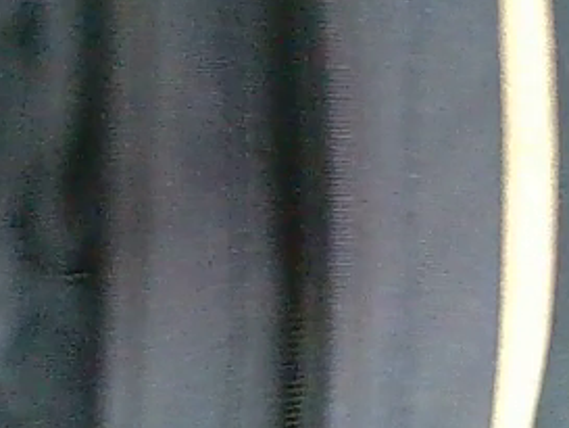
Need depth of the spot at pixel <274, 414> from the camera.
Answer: 15.5 cm
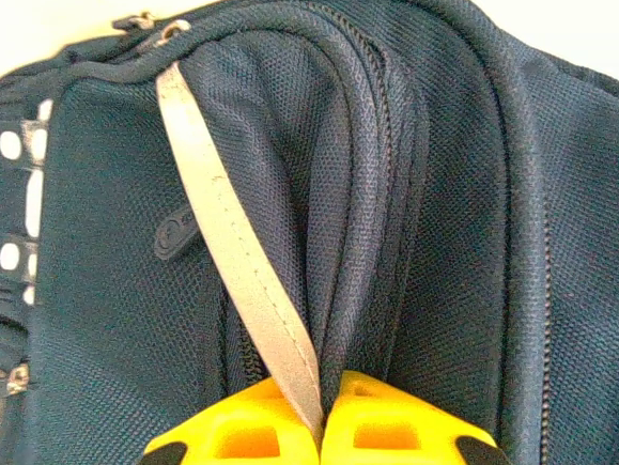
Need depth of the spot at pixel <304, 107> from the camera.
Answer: 8.9 cm
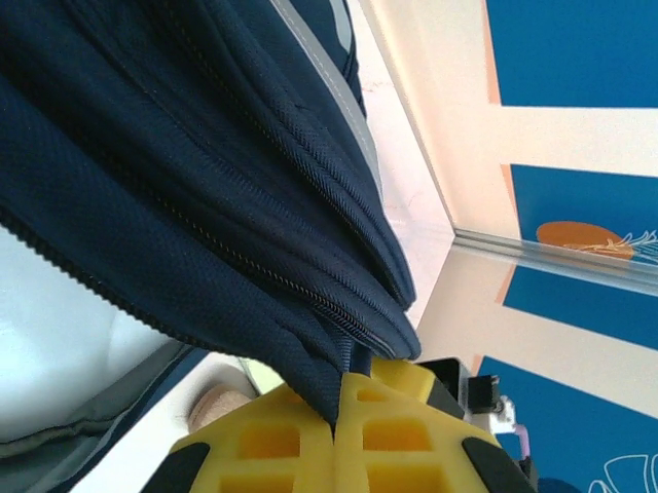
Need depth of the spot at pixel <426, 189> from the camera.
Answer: 72.2 cm
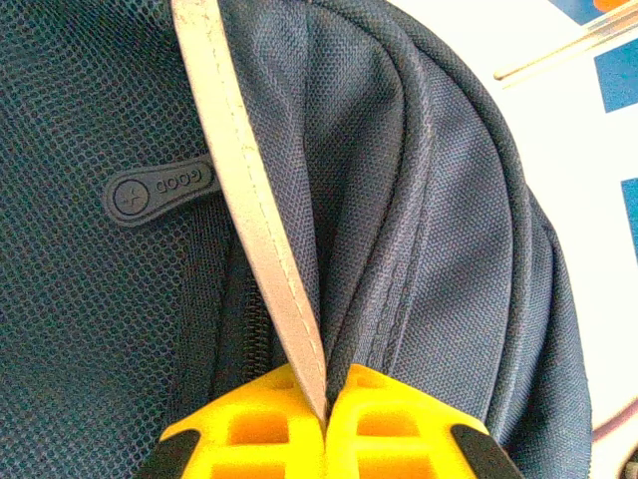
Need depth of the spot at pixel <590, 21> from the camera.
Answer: 60.0 cm
